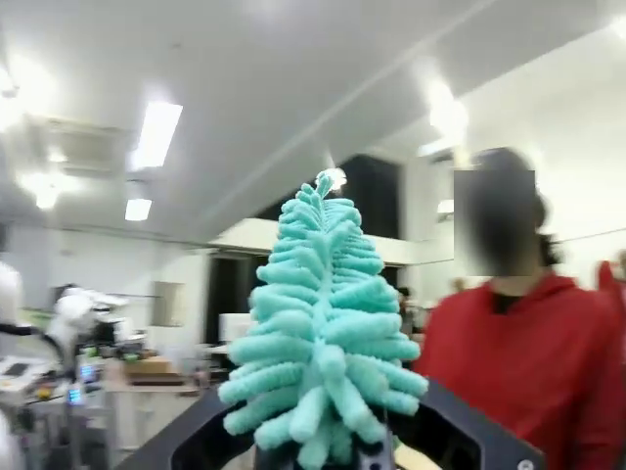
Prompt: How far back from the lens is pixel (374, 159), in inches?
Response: 270.0 in

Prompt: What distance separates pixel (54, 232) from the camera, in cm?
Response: 448.9 cm

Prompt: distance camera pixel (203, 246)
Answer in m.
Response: 6.144 m

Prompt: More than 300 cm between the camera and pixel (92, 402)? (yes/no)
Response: no

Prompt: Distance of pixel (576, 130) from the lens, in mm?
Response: 4145 mm

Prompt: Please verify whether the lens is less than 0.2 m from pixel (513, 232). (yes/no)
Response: no

